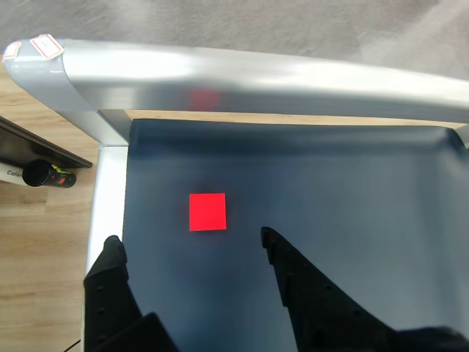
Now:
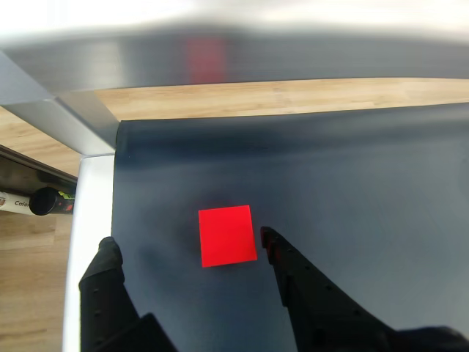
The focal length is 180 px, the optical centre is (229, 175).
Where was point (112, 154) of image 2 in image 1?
[126, 146]
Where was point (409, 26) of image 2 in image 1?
[336, 89]
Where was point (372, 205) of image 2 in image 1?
[318, 201]
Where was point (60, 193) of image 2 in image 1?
[53, 166]
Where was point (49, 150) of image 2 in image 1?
[41, 122]
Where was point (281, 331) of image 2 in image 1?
[240, 280]
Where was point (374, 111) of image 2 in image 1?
[334, 128]
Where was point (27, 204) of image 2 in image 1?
[19, 175]
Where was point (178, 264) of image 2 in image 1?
[172, 231]
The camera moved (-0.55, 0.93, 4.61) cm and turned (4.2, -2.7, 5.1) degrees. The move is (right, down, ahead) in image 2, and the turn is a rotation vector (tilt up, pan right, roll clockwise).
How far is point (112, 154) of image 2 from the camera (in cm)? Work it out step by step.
Same point in image 1: (126, 146)
Lens distortion: small
With the camera's turn undone = (126, 146) rotated by (-4.2, 2.7, -5.1) degrees = (136, 169)
Parallax in x = 136 - 112 = 24 px
Pixels from centre = 136 - 229 = -93 px
Depth = (focal length * move right - pixels from centre * move ahead) / parallax = (180 * (-0.55) - (-93) * 4.61) / 24 = (-99 - (-428.73)) / 24 = 329.73 / 24 = 13.7 cm
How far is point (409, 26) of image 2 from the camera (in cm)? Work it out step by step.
Same point in image 1: (336, 89)
Lens distortion: too large to triangulate
Depth ~ 7.5 cm
